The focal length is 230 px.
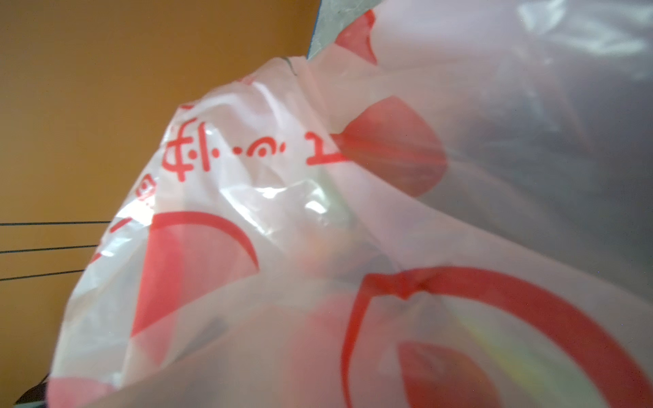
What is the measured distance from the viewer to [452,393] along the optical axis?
0.061m

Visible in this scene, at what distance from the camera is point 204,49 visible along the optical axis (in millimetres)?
291

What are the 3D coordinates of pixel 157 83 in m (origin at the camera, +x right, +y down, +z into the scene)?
(-0.198, -0.132, 0.280)

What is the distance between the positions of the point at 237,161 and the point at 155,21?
293mm

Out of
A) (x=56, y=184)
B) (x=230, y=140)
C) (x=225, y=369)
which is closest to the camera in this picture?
(x=225, y=369)

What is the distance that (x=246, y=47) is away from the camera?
316 mm

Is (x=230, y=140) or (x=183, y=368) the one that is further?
(x=230, y=140)

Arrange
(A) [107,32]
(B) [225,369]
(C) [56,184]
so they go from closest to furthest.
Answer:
(B) [225,369] → (A) [107,32] → (C) [56,184]

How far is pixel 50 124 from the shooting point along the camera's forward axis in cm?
24.6

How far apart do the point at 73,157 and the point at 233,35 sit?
23.7 centimetres

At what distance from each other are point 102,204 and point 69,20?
19.2cm

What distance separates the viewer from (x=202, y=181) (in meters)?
0.085

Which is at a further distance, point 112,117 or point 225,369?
point 112,117

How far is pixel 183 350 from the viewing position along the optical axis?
0.235 ft

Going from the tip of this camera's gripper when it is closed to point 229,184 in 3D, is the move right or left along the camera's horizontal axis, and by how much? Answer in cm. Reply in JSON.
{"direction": "left", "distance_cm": 3.3}

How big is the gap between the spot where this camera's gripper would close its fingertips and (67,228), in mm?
381

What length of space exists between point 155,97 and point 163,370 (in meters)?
0.320

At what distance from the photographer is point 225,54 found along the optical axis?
306mm

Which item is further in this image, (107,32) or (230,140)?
(107,32)

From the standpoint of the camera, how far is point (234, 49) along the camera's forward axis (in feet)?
1.015

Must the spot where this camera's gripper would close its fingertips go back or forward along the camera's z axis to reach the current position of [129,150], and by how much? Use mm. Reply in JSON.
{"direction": "forward", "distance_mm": 198}

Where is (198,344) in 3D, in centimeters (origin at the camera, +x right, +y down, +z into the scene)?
(-3.7, 4.2, 7.0)

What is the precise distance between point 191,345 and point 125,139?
0.317m

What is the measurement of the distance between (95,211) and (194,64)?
0.222m

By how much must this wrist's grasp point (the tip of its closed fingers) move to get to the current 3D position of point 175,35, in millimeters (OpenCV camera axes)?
(-171, -232, 175)

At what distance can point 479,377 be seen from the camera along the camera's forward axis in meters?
0.062

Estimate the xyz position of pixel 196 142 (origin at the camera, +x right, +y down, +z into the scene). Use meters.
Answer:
(-0.046, -0.020, 0.086)
